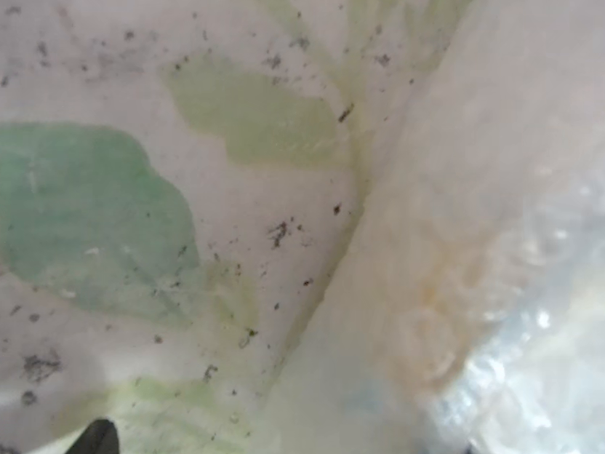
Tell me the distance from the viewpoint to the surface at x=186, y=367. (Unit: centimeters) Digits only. 10.9
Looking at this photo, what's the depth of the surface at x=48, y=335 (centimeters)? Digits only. 8.9
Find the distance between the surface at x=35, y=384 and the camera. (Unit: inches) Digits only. 3.6
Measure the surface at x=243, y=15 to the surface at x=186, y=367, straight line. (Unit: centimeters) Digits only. 7.0
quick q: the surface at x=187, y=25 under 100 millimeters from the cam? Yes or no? Yes
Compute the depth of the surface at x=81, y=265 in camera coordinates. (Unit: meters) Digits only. 0.087
